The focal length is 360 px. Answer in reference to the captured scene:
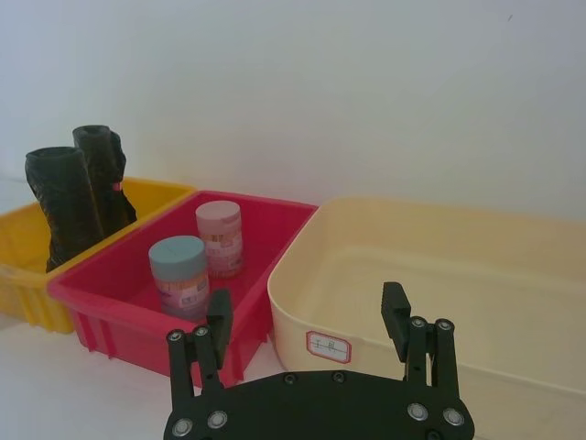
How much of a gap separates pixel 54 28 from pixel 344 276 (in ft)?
1.93

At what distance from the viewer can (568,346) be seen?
33.3cm

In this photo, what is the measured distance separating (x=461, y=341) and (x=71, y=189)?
15.70 inches

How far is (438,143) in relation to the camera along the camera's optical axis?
44.5 centimetres

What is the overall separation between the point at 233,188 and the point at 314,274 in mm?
226

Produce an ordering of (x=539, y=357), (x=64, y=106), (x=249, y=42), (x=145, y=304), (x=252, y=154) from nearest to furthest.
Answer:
(x=539, y=357) → (x=145, y=304) → (x=249, y=42) → (x=252, y=154) → (x=64, y=106)

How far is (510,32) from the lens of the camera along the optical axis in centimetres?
37.7

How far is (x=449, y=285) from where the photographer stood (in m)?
0.42

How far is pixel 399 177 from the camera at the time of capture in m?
0.48

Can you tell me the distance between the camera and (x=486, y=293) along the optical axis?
15.80 inches

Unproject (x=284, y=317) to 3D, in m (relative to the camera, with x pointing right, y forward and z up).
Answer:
(-0.007, 0.251, -0.068)

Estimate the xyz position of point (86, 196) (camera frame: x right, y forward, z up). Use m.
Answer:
(-0.207, 0.355, 0.023)

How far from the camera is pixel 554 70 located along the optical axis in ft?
1.24

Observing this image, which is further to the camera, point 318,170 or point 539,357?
point 318,170

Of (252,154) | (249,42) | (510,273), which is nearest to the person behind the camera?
(510,273)

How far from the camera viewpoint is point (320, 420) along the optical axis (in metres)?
0.10

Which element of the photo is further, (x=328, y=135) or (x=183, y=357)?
(x=328, y=135)

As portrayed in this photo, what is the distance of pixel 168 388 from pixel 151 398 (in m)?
0.01

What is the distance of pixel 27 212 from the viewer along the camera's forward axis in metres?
0.45

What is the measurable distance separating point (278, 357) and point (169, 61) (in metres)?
0.44

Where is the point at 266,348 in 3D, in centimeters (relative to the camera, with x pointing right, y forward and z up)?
(-2.5, 32.8, -11.8)

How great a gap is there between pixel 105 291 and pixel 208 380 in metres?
0.27

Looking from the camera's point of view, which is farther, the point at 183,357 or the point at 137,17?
the point at 137,17
